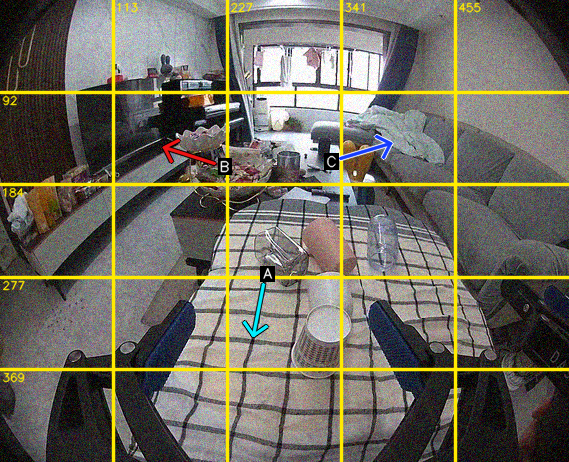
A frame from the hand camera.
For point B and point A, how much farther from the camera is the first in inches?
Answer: 60.5 inches more distance.
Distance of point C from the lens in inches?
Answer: Roughly 73.5 inches from the viewpoint.
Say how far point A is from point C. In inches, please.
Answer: It's about 85.5 inches.
